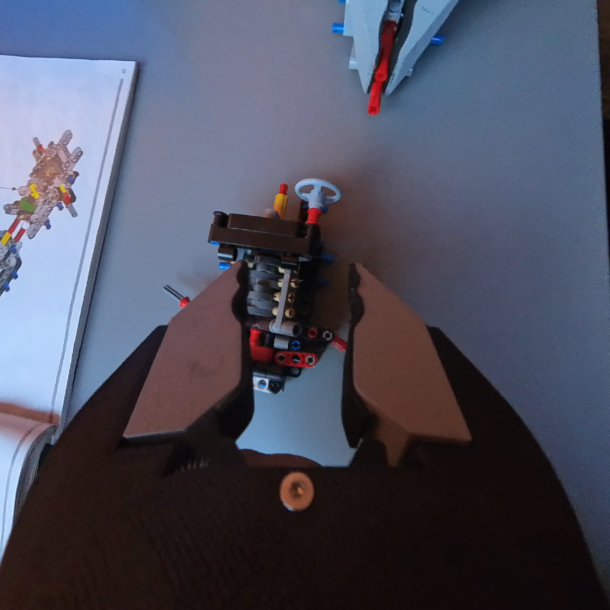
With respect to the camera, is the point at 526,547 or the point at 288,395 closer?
the point at 526,547

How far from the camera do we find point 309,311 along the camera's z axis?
0.576 ft

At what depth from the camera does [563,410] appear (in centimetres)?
16.8

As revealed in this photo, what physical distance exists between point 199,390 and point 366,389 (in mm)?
42

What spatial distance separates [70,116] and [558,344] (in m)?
0.36

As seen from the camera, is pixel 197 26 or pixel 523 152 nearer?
pixel 523 152

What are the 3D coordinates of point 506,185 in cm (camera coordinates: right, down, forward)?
(12.5, -7.4, 17.6)

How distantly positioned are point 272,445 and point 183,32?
0.976ft

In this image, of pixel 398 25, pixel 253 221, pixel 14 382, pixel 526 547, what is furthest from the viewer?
pixel 14 382

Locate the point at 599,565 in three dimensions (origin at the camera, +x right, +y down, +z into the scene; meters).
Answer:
(0.157, 0.138, 0.163)

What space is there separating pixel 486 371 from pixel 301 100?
0.21 metres

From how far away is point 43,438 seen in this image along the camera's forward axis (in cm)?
18.1

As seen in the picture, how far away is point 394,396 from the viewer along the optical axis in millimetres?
72

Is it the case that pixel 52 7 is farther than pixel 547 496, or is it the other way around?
pixel 52 7

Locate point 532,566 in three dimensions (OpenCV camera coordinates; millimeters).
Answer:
(33, 38, 45)

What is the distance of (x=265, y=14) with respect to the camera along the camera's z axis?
19.6 cm

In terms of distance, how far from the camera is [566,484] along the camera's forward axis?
0.545ft

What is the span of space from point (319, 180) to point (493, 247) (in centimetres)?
11.7

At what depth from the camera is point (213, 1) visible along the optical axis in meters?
0.20

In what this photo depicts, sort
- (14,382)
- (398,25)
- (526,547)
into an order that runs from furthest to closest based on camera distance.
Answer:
(14,382) > (398,25) > (526,547)

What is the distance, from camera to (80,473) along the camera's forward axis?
0.06 meters

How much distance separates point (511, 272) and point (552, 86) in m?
0.12

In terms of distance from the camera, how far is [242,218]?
0.461ft
